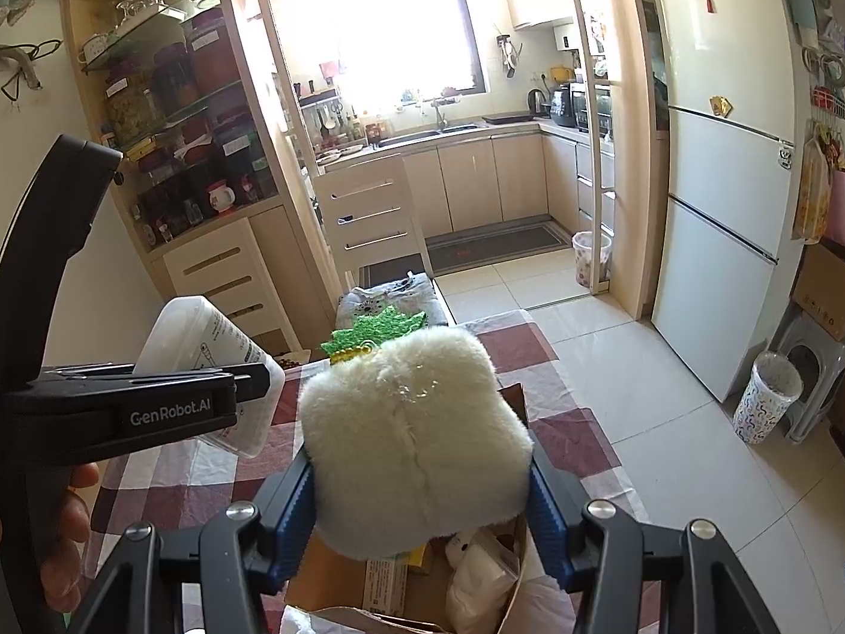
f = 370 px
The white plush toy at (x=412, y=439) is roughly 6 cm across.
The scene depth at the open cardboard box at (x=411, y=610) is 30 cm.
The white plush toy at (x=412, y=439) has a depth from the camera of 10 cm.
